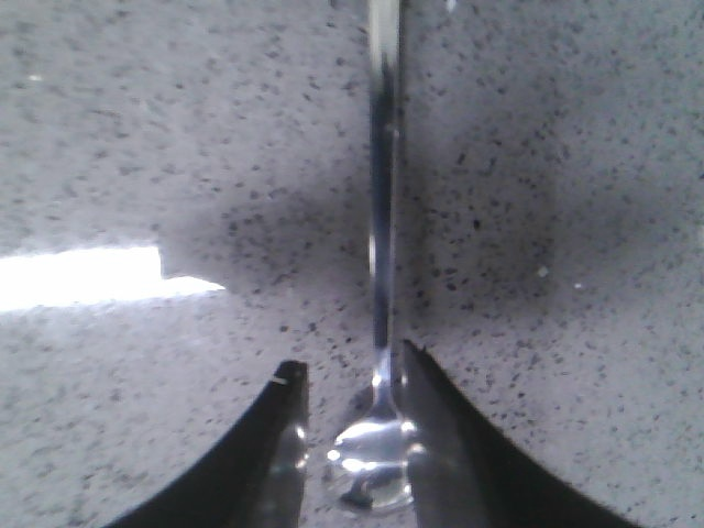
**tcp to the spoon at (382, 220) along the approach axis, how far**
5.8 centimeters.

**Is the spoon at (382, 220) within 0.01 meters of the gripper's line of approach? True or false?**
False.

